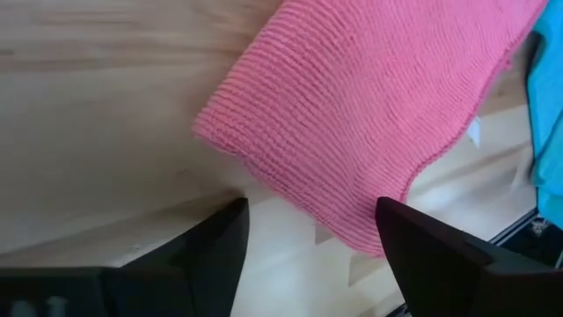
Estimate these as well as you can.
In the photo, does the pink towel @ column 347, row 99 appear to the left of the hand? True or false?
false
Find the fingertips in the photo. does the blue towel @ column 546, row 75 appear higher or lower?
higher
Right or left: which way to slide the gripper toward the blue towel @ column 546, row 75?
right
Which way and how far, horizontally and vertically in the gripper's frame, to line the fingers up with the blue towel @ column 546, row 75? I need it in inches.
6.6 right, 1.8 up
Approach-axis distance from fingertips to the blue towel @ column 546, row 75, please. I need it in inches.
4.1
